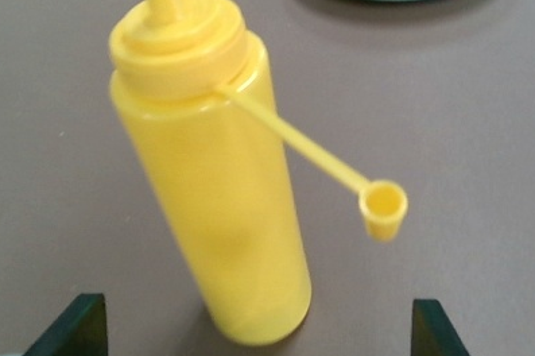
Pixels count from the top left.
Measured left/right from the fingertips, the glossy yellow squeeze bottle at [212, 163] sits 0.014 metres to the left.
